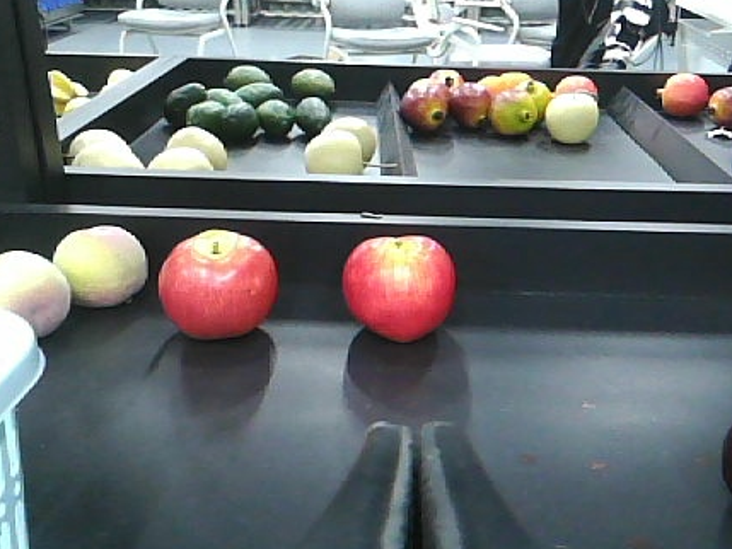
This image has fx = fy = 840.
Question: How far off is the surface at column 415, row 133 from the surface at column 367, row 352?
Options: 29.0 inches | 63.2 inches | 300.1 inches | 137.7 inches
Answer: 29.0 inches

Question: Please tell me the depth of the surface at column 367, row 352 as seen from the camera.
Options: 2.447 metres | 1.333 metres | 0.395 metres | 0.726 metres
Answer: 0.726 metres

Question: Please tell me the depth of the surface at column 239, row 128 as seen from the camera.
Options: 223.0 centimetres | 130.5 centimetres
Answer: 130.5 centimetres

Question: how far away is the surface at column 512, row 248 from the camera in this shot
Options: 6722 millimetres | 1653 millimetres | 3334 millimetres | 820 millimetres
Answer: 820 millimetres

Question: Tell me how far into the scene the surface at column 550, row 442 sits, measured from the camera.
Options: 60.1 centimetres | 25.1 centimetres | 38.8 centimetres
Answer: 60.1 centimetres

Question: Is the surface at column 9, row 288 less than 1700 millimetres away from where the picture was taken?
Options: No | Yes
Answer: Yes

